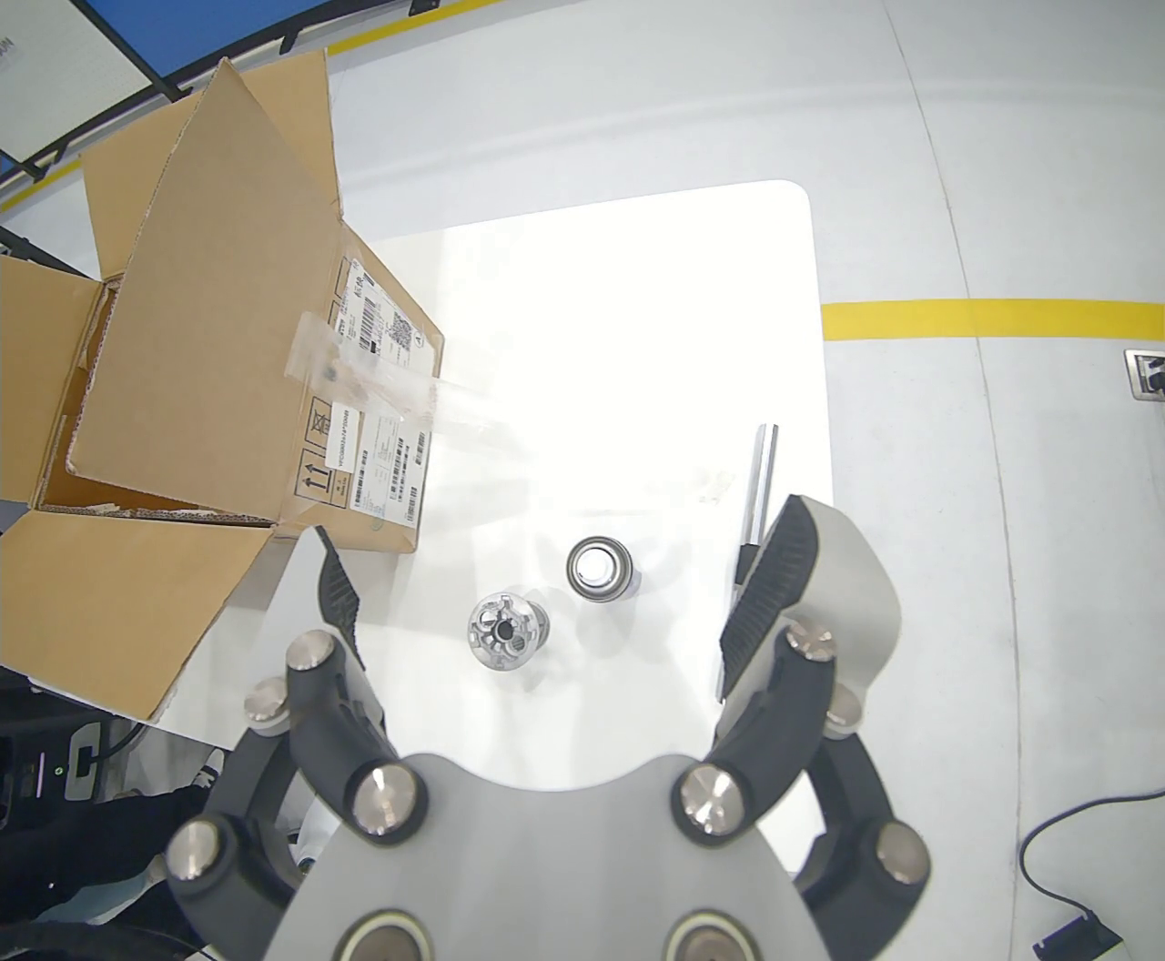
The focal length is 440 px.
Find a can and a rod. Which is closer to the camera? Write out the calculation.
Can: pixel (599, 564), depth ≈ 27.8 cm
Rod: pixel (758, 482), depth ≈ 36.2 cm
Compare the depths: 27.8 < 36.2
Answer: can
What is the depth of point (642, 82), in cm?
129.5
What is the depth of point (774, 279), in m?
0.398
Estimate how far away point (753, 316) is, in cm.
39.5
